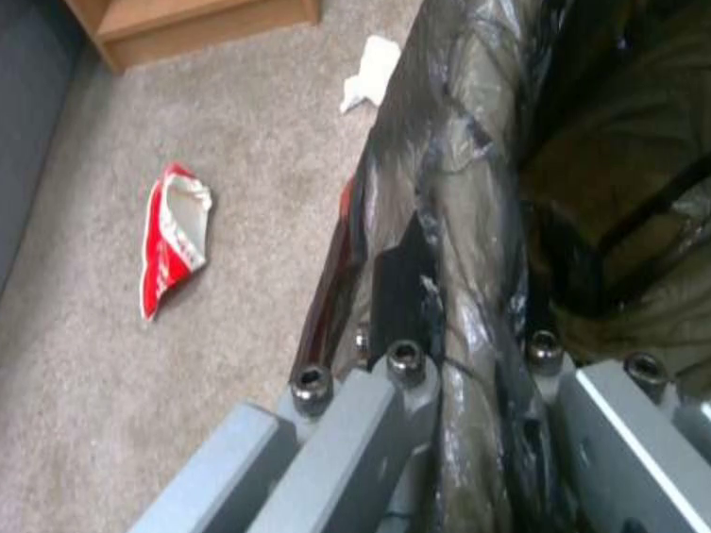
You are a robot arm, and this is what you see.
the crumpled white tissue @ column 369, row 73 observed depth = 68.0 centimeters.
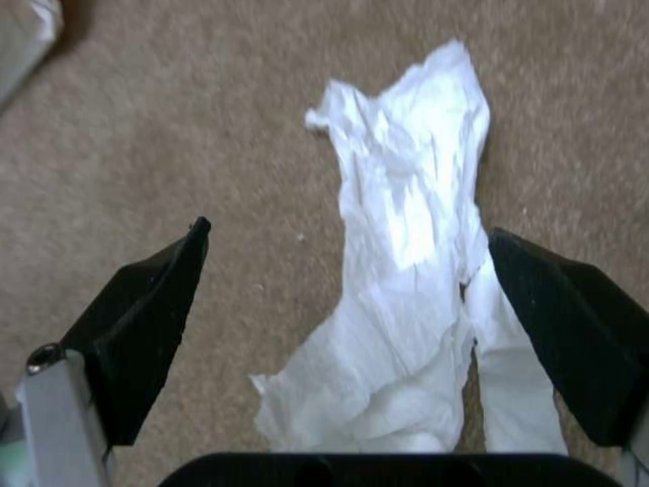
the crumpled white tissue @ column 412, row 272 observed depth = 15.2 centimeters.
